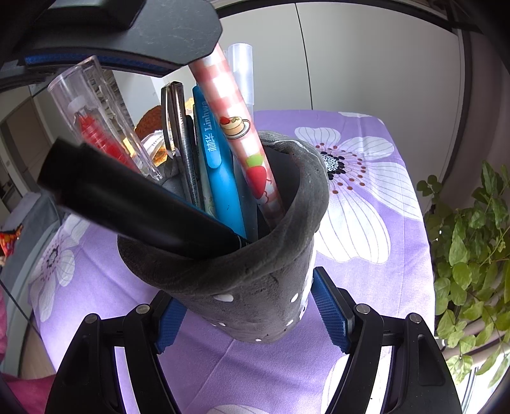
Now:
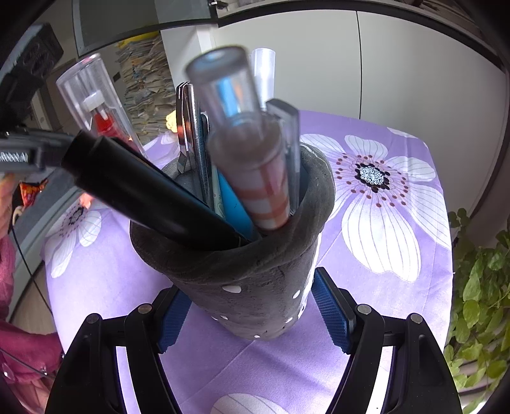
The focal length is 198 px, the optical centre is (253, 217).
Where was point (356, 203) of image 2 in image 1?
hidden
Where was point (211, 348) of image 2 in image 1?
[189, 364]
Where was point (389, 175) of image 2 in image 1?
[344, 159]
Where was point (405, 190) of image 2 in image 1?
[363, 170]
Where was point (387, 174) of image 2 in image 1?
[341, 158]
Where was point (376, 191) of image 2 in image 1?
[331, 178]
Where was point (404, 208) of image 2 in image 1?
[363, 188]
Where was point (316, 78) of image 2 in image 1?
[263, 77]
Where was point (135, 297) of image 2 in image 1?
hidden
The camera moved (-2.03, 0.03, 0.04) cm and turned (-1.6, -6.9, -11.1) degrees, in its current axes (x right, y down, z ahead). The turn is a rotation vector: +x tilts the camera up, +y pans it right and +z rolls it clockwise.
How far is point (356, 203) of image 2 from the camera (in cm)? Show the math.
Same point in image 1: hidden, so can't triangulate
Depth by eye ≈ 17.6 cm
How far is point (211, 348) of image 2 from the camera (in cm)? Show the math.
Same point in image 1: (189, 364)
Lens distortion: too large to triangulate
Depth by eye ≈ 10.6 cm
